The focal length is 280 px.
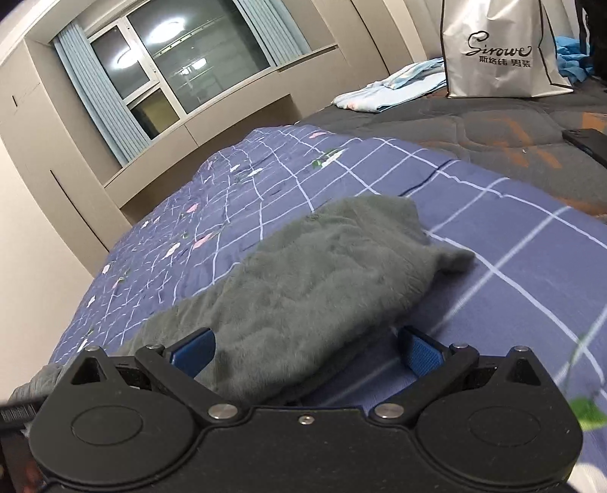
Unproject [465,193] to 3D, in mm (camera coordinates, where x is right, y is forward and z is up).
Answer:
(130, 205, 56)

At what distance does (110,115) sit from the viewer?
1.564 meters

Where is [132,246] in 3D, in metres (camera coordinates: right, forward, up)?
(-0.586, 0.820, 0.050)

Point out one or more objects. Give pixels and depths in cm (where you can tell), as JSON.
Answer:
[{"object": "window", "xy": [175, 64]}, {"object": "dark grey quilt", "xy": [493, 132], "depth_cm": 33.4}, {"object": "white shopping bag", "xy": [500, 49]}, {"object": "pants", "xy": [303, 288]}]

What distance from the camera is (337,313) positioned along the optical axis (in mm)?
121

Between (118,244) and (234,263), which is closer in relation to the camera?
(234,263)

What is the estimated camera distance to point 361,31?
1440 millimetres

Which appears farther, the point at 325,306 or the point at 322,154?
the point at 322,154

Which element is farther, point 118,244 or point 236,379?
point 118,244

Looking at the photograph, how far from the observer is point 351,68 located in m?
1.563

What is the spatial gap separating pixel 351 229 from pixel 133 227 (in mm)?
1312

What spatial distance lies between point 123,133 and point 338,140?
6.672 ft

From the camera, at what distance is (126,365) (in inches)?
2.99

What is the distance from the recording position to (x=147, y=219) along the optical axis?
107.5cm

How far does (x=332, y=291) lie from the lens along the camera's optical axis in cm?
13.1

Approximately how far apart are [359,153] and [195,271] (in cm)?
27.2

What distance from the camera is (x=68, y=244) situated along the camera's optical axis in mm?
1497

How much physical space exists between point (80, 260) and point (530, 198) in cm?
231.3
